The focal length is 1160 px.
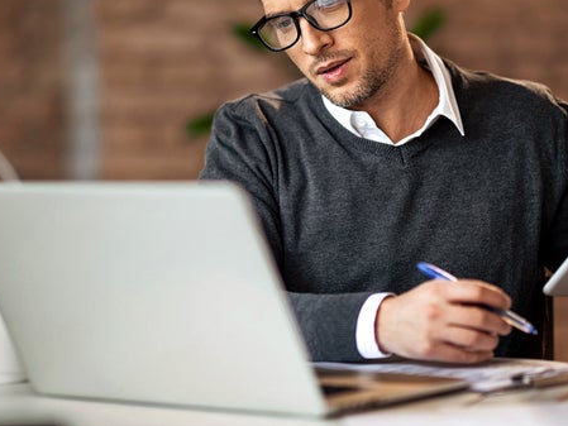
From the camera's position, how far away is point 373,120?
1807 millimetres

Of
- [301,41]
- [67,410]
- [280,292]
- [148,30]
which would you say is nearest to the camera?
[280,292]

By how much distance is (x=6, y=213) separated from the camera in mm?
1116

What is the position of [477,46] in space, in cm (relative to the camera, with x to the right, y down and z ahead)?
(68, -58, 403)

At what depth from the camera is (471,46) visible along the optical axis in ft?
13.2

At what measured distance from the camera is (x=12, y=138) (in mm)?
4304

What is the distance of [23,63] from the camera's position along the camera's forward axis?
170 inches

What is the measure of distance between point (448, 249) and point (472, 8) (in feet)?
8.01

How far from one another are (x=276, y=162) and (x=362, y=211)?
15 cm

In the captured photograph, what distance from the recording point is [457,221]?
1.76 m

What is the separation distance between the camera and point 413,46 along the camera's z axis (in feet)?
6.36

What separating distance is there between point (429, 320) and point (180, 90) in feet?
9.50

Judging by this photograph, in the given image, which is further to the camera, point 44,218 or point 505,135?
point 505,135

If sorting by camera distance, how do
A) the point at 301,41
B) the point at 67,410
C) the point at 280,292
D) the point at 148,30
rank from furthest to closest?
the point at 148,30 > the point at 301,41 > the point at 67,410 > the point at 280,292

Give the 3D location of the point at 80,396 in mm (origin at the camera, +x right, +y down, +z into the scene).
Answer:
(-211, 190, 1219)

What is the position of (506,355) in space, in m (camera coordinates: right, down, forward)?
(0.34, 0.22, 1.77)

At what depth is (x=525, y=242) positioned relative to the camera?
1.80 m

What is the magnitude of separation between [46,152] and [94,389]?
3.22 m

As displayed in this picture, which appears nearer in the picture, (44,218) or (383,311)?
(44,218)

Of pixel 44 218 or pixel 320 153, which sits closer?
pixel 44 218

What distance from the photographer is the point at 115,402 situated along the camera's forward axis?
1.19 m

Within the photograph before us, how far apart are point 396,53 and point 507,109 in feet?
0.66

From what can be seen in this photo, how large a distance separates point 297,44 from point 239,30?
1.85 meters
